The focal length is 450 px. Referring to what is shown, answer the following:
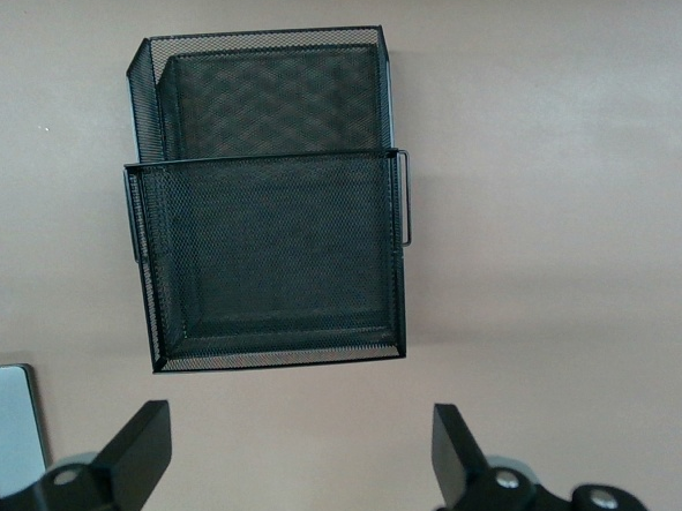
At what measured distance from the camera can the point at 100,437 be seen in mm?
599

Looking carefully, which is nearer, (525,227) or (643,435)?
(525,227)

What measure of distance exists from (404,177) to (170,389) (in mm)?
418

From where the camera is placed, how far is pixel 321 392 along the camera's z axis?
59.9 centimetres

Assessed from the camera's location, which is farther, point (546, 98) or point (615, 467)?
point (615, 467)

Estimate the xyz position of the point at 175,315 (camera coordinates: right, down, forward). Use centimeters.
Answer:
(-18.2, 6.6, 48.9)

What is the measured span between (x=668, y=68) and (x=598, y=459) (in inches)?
20.62

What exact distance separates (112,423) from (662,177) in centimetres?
78.9

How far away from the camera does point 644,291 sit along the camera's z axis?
59.0 centimetres

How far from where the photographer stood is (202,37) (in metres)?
0.508

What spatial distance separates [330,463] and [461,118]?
488mm

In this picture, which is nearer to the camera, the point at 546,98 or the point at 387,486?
the point at 546,98

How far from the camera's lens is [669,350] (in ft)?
1.984

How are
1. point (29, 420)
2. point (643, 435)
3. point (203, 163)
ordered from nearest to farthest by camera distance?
point (203, 163), point (29, 420), point (643, 435)

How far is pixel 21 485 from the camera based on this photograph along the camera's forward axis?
0.600m

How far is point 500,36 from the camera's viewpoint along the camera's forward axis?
0.530m

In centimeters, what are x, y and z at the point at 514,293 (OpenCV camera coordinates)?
(22.6, 5.0, 58.5)

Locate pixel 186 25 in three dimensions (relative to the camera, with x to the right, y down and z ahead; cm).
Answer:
(-18.2, -27.0, 51.6)

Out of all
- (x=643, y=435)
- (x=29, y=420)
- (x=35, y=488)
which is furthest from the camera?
(x=643, y=435)

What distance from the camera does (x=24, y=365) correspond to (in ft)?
1.889

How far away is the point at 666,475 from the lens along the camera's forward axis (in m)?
0.636

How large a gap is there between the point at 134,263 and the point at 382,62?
384 millimetres

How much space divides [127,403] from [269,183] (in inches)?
13.81
